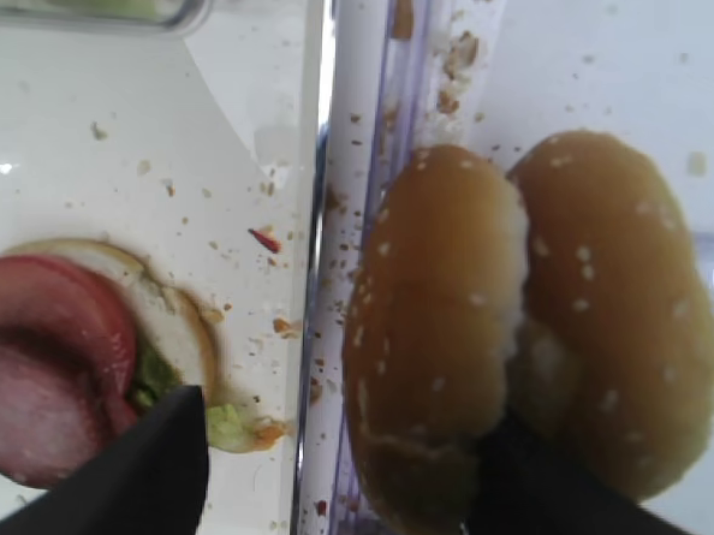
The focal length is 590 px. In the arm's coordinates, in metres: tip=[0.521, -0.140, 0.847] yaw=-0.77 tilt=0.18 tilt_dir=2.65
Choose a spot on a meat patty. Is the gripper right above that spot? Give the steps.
Meat patty: pixel (21, 397)
Where the gripper would land: (370, 280)
Gap right in the picture ≈ -0.097 m
Gap up in the picture ≈ -0.027 m
Picture right, in the arm's axes = (cos(yaw), sin(yaw)) = (cos(-0.77), sin(-0.77)) = (0.718, -0.696)
Picture up, in the arm's axes = (-sin(yaw), cos(yaw)) = (0.696, 0.718)
Move = gap right × picture right + gap up × picture up = -0.097 × (0.718, -0.696) + (-0.027) × (0.696, 0.718) = (-0.088, 0.048) m
Goal = tip + move = (0.521, -0.140) + (-0.088, 0.048) = (0.433, -0.092) m
Length of the move = √((-0.088)² + 0.048²) = 0.100 m
Lined up (within 0.02 m)? 0.100 ≥ 0.02, so no
